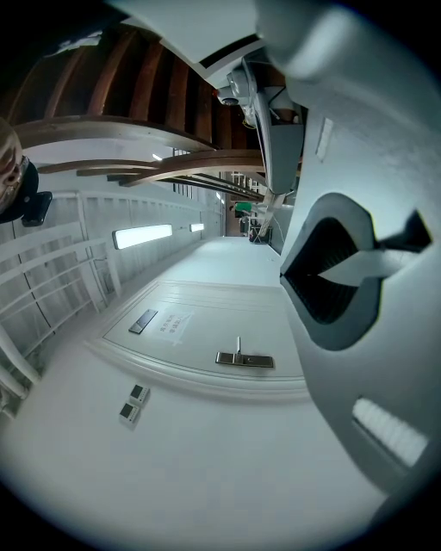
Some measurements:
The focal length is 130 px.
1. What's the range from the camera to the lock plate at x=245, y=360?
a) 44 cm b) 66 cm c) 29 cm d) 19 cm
b) 66 cm
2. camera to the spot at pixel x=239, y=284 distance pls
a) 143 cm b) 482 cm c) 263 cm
a) 143 cm
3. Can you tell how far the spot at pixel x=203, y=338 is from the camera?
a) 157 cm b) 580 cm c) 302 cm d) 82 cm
d) 82 cm
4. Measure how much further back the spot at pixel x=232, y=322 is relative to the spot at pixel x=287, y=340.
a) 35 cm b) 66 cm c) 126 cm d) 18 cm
d) 18 cm
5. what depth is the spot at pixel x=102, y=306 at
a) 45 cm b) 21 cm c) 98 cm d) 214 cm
c) 98 cm
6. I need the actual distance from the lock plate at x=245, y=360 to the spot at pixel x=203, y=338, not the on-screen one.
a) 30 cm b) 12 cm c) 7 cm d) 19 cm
a) 30 cm
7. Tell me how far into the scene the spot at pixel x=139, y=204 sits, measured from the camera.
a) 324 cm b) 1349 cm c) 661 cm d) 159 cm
d) 159 cm
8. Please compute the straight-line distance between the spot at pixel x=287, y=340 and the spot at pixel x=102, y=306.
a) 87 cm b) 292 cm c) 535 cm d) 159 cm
d) 159 cm
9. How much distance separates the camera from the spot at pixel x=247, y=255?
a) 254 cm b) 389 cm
a) 254 cm
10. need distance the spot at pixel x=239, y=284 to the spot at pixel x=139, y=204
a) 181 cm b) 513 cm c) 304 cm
a) 181 cm
